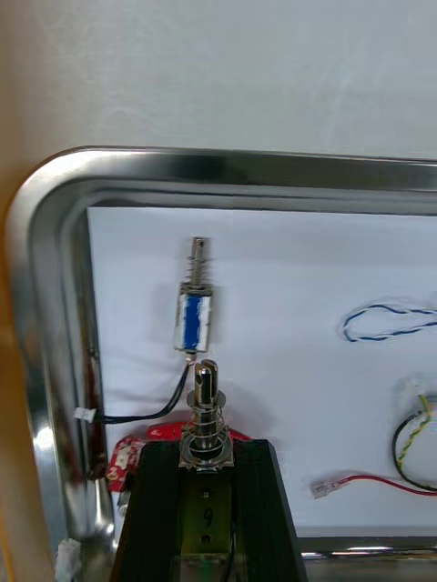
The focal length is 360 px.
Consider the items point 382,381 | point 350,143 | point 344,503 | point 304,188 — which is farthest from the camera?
point 344,503

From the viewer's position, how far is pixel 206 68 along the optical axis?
144 mm

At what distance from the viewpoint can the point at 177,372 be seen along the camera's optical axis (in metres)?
0.186

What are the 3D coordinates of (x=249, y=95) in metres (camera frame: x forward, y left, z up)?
(0.148, -0.017, 0.078)

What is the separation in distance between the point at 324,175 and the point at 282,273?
5.5cm

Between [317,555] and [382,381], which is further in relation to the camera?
[317,555]

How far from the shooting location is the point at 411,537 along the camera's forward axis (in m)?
0.236

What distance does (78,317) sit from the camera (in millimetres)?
168

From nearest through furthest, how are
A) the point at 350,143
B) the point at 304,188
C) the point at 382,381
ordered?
the point at 304,188 < the point at 350,143 < the point at 382,381

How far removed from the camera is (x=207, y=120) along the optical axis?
150 mm

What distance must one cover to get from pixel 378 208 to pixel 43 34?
157 millimetres

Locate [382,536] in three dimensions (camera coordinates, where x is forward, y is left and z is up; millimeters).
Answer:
(236, -115, -170)

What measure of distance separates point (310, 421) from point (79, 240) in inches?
6.15

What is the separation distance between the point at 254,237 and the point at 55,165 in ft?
0.288

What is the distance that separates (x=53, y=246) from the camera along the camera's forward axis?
0.484 feet

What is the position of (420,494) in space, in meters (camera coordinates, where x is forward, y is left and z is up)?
(0.223, -0.133, -0.134)

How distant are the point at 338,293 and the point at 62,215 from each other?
0.432 ft

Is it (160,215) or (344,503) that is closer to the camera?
(160,215)

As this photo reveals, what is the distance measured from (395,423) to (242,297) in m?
0.121

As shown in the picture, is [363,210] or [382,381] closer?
[363,210]

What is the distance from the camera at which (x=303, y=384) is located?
0.192m

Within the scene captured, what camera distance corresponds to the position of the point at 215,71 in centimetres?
14.4

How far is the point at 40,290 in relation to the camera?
0.144 meters
